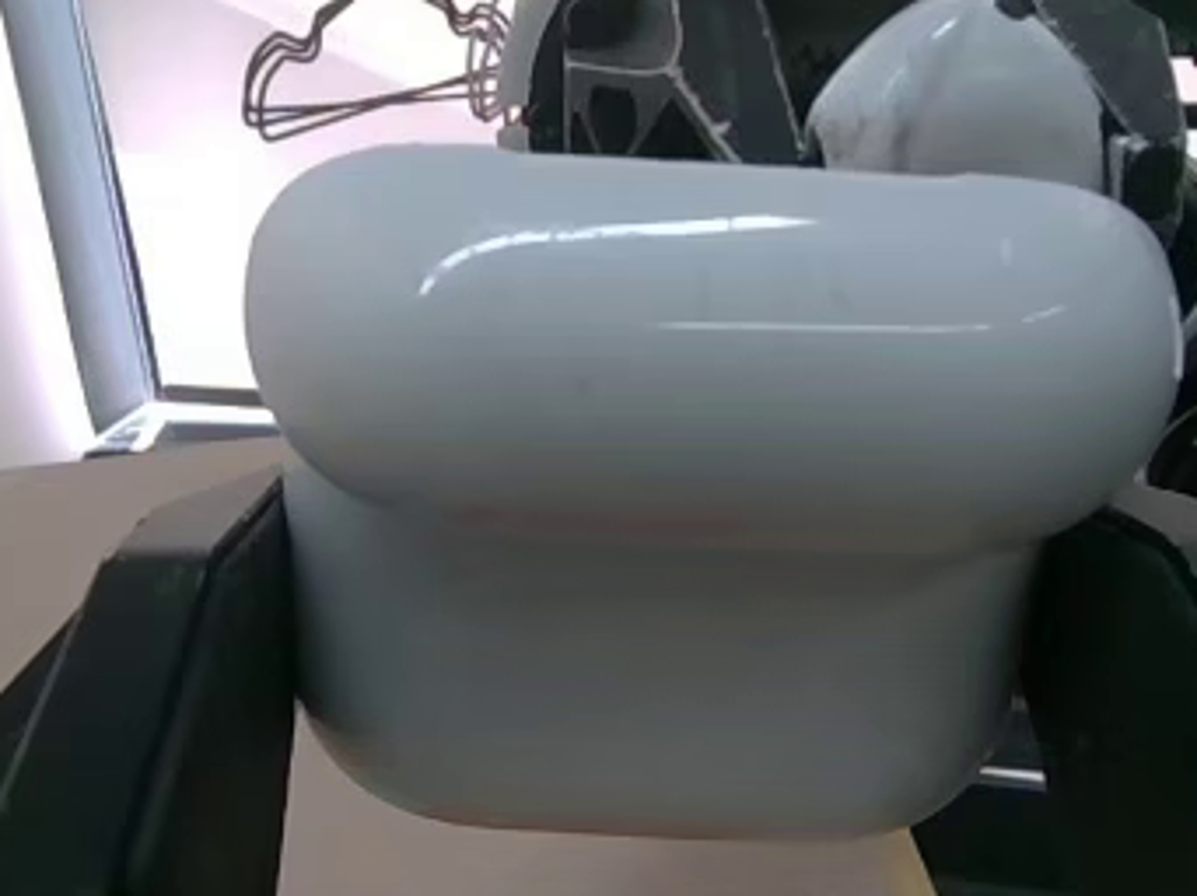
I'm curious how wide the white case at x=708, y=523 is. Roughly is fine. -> around 5 centimeters
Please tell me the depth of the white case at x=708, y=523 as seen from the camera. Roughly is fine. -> around 8 centimeters
